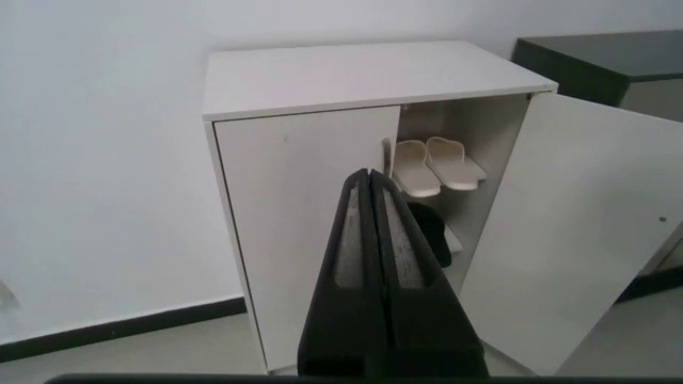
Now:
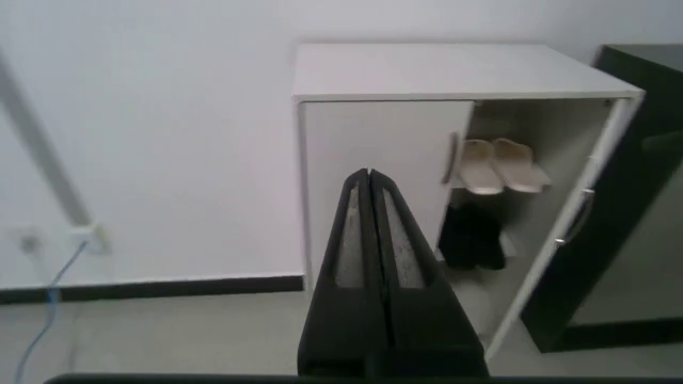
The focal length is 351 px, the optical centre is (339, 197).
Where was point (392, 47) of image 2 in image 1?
[313, 51]
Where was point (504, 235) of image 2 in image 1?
[448, 231]
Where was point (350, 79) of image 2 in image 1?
[267, 90]
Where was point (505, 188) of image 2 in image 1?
[442, 187]
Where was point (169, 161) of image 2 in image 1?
[74, 193]
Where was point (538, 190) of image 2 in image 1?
[474, 186]
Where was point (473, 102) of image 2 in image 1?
[400, 107]
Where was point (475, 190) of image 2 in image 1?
[413, 193]
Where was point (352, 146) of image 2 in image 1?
[277, 164]
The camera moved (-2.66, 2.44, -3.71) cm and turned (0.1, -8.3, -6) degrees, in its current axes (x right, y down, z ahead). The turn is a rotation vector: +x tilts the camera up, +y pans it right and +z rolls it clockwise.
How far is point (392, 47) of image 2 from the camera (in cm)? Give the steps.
In image 1: (313, 51)
Lens distortion: small
With the camera's turn undone = (313, 51) rotated by (-0.1, 8.3, 6) degrees = (379, 52)
Parallax in x = 379 − 392 = -13 px
Pixels from centre = 379 − 339 = 40 px
Depth = (focal length × move right − pixels from centre × move ahead) ÷ parallax = (351 × (-2.66) − 40 × (-3.71)) ÷ (-13) = (-933.66 − (-148.4)) ÷ (-13) = -785.26 ÷ (-13) = 60.4 cm
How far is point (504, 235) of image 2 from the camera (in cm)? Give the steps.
In image 1: (448, 231)
Lens distortion: small
With the camera's turn undone = (448, 231) rotated by (-0.1, 8.3, 6) degrees = (502, 248)
Parallax in y = 248 − 235 = 13 px
Pixels from centre = 248 − 197 = 51 px
Depth = (focal length × move down − pixels from centre × move ahead) ÷ parallax = (351 × 2.44 − 51 × (-3.71)) ÷ 13 = (856.44 − (-189.21)) ÷ 13 = 1045.65 ÷ 13 = 80.4 cm
